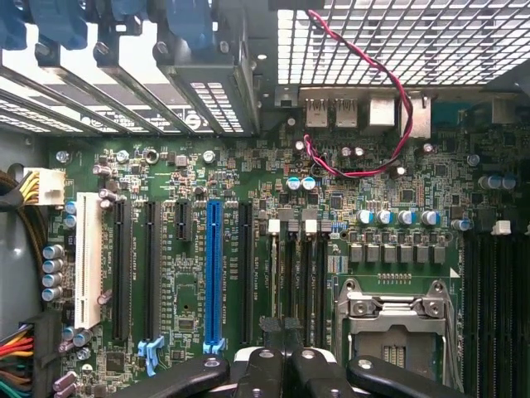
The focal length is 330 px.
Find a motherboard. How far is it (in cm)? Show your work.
Position in the image: (210, 238)
Opposite edges: (64, 260), (472, 250)
Apparent size = √((472 − 64)² + (260 − 250)²) = 408 px
Physical size ≈ 26.7 cm
Distance = focal length × physical size ÷ apparent size = 330 × 26.7 ÷ 408 = 21.6 cm
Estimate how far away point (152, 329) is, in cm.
20.9
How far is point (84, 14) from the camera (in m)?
0.10
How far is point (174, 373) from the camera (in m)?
0.08
